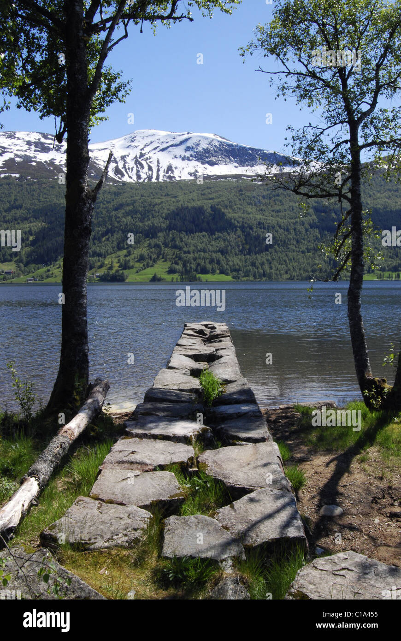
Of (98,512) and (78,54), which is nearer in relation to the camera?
(98,512)

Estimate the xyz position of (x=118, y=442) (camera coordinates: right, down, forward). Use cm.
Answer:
(-112, 167, 591)

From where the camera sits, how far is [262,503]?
427cm

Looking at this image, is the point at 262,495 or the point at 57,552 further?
the point at 262,495

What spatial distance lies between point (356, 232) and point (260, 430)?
5.57m

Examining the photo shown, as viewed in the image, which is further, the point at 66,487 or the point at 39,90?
the point at 39,90

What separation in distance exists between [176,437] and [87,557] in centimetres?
256

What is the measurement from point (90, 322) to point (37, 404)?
30069 millimetres

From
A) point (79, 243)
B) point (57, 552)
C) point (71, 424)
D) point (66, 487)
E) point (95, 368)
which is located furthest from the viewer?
point (95, 368)

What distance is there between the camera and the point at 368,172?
1037 cm

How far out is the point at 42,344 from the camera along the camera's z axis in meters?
29.0

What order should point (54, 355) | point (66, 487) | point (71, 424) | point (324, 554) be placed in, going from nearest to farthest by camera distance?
1. point (324, 554)
2. point (66, 487)
3. point (71, 424)
4. point (54, 355)

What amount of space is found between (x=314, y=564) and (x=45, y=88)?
36.2 ft

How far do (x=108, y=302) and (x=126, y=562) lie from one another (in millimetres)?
76274

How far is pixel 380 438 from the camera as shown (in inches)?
308

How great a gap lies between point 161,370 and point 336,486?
5046 millimetres

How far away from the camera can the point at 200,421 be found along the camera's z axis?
7.00 meters

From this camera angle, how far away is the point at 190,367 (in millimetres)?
10711

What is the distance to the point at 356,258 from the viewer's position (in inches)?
385

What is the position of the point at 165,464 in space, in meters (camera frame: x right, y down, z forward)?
(-0.43, 1.73, 5.20)

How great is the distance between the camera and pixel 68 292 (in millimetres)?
8250

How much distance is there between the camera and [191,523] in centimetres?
396

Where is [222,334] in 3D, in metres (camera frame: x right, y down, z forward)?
(0.84, 0.54, 16.66)
